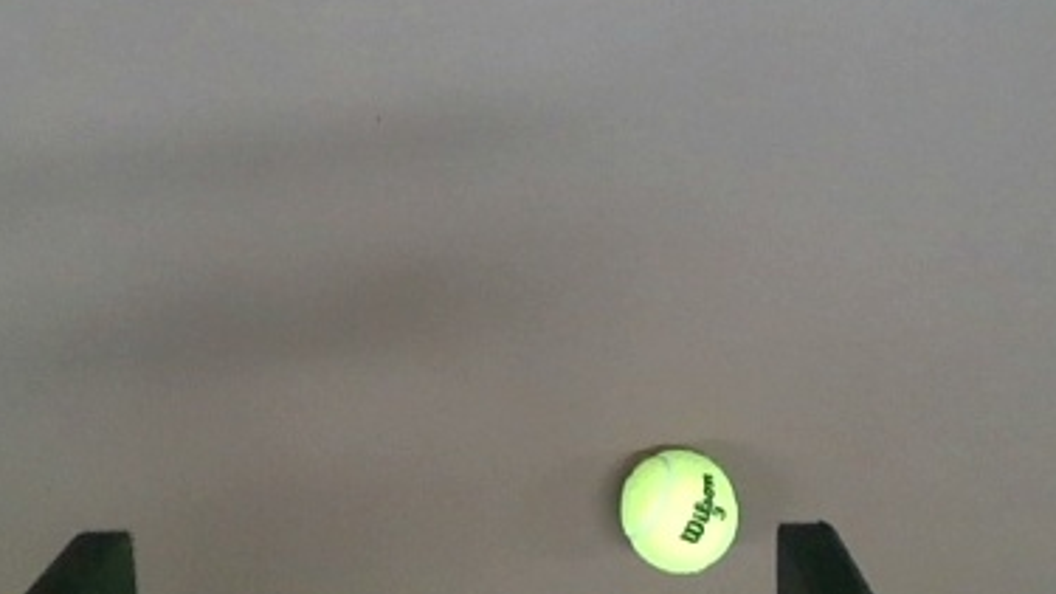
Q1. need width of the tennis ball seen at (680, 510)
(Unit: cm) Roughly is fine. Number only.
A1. 7

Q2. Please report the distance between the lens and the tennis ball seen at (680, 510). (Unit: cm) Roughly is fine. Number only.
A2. 62

